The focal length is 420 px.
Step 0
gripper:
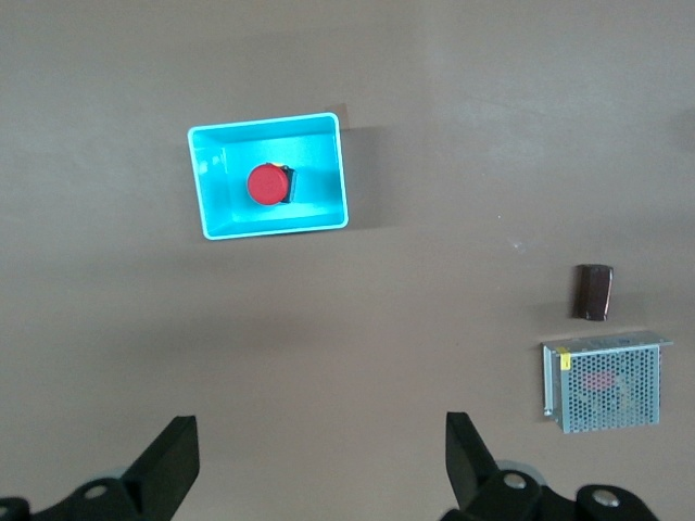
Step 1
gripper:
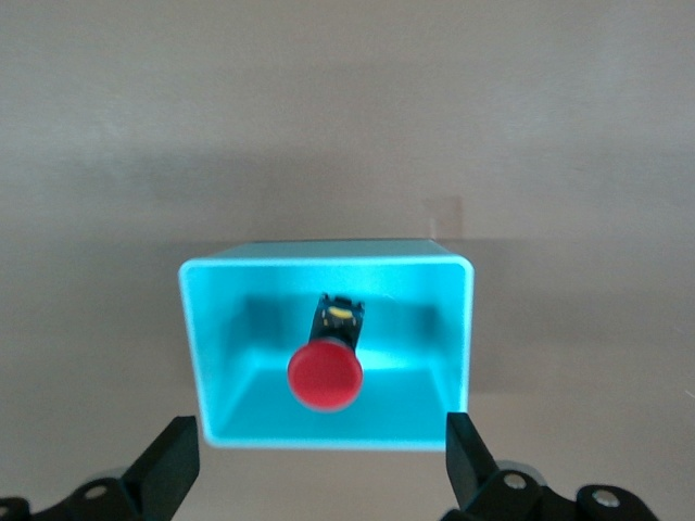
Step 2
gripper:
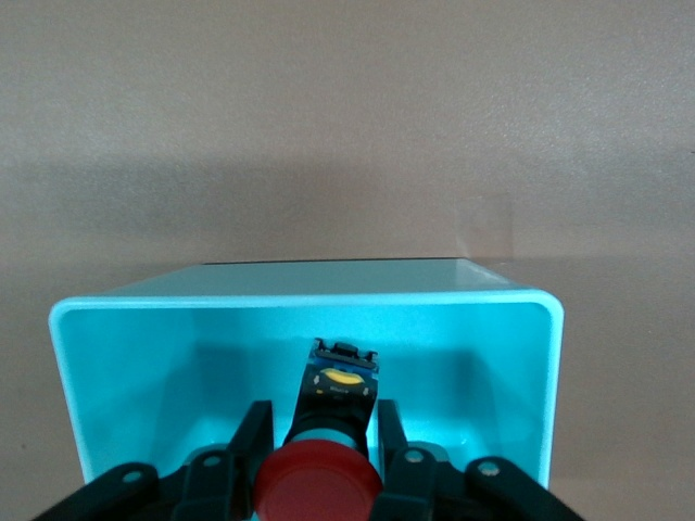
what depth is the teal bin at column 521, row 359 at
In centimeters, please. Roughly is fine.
~14 cm.

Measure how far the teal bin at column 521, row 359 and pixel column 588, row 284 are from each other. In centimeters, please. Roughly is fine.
~7 cm.

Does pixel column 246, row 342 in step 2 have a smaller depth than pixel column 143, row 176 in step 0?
Yes.

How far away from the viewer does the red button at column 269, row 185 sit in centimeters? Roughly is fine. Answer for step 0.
~39 cm.

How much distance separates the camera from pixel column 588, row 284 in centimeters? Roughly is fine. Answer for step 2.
~18 cm.

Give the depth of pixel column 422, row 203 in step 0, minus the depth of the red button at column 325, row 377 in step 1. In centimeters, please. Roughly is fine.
26 cm.

